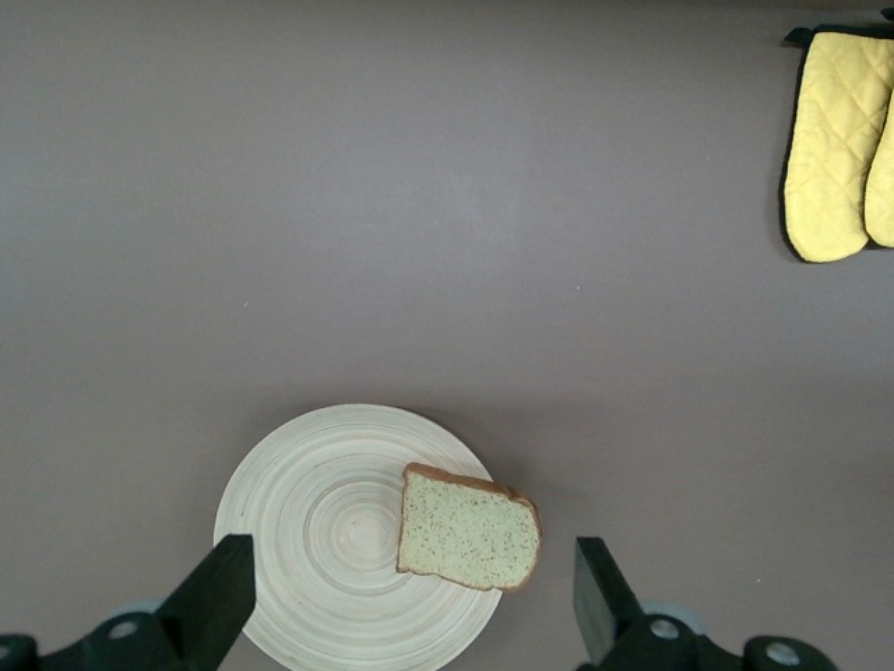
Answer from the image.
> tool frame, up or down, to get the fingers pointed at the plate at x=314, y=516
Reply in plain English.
Move down.
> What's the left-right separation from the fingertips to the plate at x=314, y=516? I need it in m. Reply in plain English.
Best guess: 0.135 m to the left.
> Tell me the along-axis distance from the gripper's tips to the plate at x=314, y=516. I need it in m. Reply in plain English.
0.395 m ahead.
